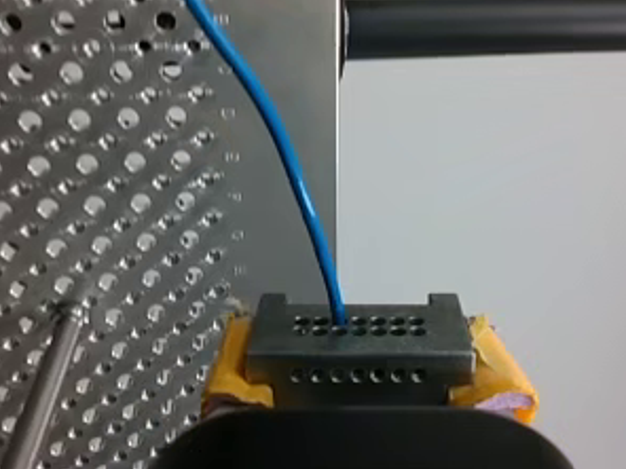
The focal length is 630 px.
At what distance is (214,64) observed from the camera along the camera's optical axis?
0.917 ft

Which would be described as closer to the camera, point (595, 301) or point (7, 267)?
point (7, 267)

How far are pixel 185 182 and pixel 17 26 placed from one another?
90 mm

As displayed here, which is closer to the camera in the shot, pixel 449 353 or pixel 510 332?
pixel 449 353

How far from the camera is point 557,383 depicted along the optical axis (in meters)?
1.266

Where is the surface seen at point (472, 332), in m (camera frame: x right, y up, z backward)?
(0.032, -0.019, -0.124)

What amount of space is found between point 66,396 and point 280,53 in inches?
8.12

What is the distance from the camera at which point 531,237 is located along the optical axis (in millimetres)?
1103

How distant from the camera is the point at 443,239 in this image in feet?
3.517

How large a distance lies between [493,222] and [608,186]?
213mm

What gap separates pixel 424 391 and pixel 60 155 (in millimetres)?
225

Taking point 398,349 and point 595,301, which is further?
point 595,301

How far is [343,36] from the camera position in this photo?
0.295 meters

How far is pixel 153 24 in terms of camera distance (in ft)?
0.886

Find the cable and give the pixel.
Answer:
[286,157]

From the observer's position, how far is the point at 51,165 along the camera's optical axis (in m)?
0.288

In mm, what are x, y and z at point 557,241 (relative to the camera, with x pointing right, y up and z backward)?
(438, -13, -1121)

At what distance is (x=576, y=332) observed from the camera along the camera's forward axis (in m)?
1.223
